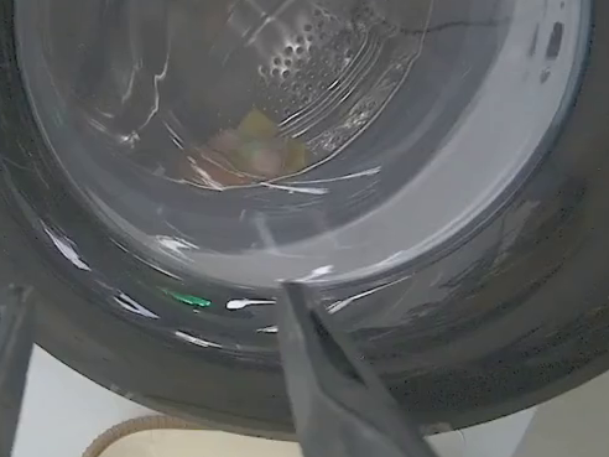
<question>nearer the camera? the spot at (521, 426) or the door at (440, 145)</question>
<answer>door at (440, 145)</answer>
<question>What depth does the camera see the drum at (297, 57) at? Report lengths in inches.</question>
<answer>17.6</answer>
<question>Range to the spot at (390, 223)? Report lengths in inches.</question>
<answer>18.7</answer>
